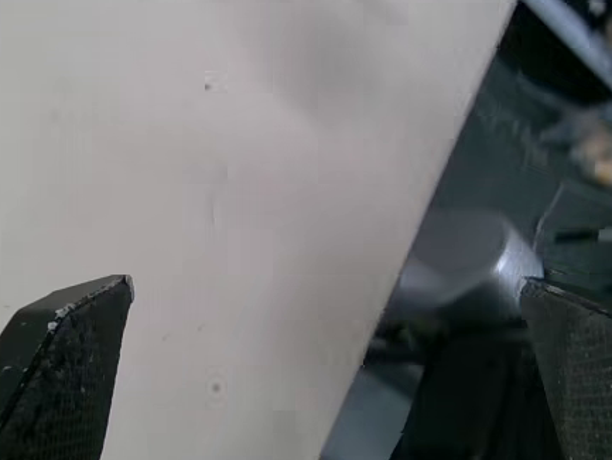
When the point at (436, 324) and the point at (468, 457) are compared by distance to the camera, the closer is the point at (468, 457).
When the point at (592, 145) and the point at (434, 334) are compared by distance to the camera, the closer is the point at (434, 334).
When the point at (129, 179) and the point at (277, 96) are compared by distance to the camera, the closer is the point at (129, 179).
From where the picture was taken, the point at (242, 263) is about 140 mm away.
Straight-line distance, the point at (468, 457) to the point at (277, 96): 223 mm.
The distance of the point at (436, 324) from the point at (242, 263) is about 283 mm.
